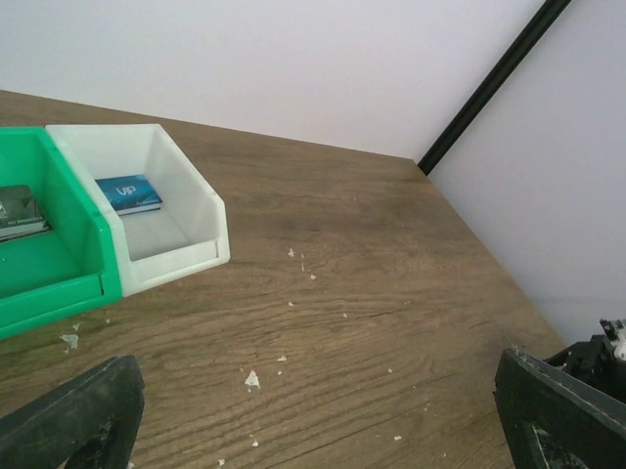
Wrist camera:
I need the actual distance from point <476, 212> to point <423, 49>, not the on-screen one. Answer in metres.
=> 0.386 m
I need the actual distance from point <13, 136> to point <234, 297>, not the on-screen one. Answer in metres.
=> 0.260 m
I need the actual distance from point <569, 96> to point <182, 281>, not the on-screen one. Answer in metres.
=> 0.790 m
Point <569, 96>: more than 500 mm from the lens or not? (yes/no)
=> yes
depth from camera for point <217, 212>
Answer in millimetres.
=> 408 mm
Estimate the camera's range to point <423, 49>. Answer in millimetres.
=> 727 mm
